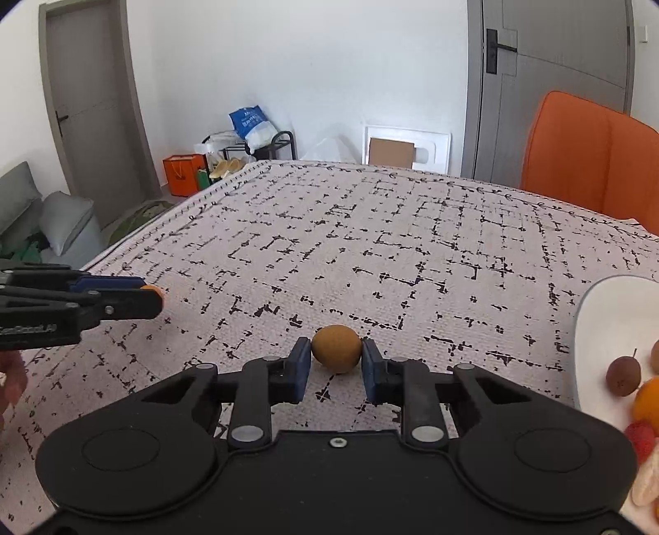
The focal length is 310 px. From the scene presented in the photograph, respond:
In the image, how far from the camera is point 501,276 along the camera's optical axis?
0.21m

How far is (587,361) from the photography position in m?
0.12

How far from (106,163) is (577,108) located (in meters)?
2.77

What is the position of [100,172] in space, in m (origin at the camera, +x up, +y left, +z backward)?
(0.782, 1.873, -1.789)

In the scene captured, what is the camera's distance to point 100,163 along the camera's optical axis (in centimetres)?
176.3

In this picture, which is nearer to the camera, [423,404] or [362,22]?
[423,404]

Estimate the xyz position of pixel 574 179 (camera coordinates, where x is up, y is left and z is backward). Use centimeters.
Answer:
(18.3, -47.1, -46.0)

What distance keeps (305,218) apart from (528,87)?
4.699ft

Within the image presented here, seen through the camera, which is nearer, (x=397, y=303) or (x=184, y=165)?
(x=397, y=303)

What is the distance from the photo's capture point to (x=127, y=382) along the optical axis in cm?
15.8

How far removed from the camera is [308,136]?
1.72 meters

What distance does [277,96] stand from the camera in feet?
5.33

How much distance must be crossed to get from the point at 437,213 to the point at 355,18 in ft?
4.97

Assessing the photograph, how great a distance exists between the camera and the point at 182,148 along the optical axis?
2.16 metres

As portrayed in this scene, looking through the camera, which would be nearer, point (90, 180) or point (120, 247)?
point (120, 247)

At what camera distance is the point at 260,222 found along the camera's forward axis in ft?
1.00

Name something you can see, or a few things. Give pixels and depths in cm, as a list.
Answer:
- round brown fruit [337, 349]: 13.3 cm
- white bowl [597, 325]: 13.7 cm

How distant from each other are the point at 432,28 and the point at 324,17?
57.5 centimetres
